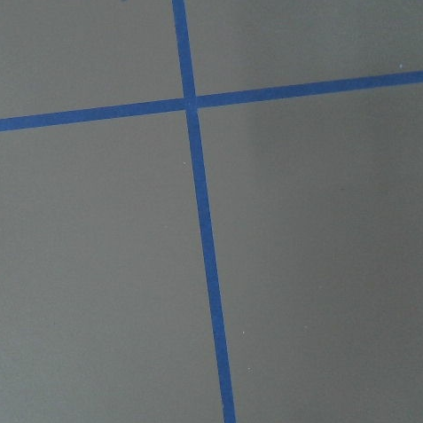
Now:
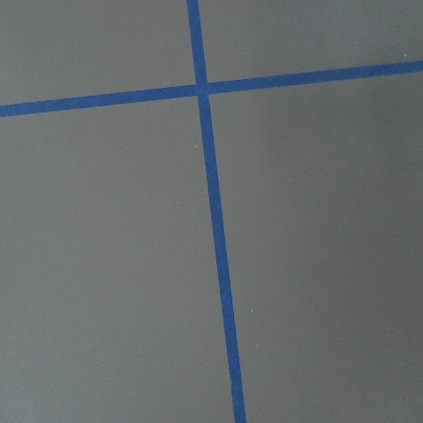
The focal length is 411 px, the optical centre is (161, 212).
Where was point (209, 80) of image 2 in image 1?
[198, 93]
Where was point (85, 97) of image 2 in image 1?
[68, 112]
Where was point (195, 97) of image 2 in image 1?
[183, 111]
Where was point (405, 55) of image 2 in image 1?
[401, 65]
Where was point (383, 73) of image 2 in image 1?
[378, 84]
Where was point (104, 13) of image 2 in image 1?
[86, 23]
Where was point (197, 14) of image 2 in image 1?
[184, 23]
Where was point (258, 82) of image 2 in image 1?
[249, 95]
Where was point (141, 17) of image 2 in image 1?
[125, 26]
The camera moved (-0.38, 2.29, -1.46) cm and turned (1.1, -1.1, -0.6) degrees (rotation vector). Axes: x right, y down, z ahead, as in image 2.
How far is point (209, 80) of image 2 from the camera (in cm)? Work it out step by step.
In image 1: (198, 93)
Lens distortion: small
Without the rotation = (198, 93) rotated by (-1.1, 1.1, 0.6) degrees = (207, 102)
Parallax in y = 102 − 80 = 22 px
Pixels from centre = 102 − 212 = -110 px
Depth = (focal length × move down − pixels from centre × move ahead) ÷ parallax = (411 × 2.29 − (-110) × (-1.46)) ÷ 22 = (941.19 − 160.6) ÷ 22 = 780.59 ÷ 22 = 35.5 cm
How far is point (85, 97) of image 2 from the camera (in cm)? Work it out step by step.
In image 1: (68, 112)
Lens distortion: small
Without the rotation = (68, 112) rotated by (-1.1, 1.1, 0.6) degrees = (78, 120)
Parallax in y = 120 − 97 = 23 px
Pixels from centre = 120 − 212 = -92 px
Depth = (focal length × move down − pixels from centre × move ahead) ÷ parallax = (411 × 2.29 − (-92) × (-1.46)) ÷ 23 = (941.19 − 134.32) ÷ 23 = 806.87 ÷ 23 = 35.1 cm
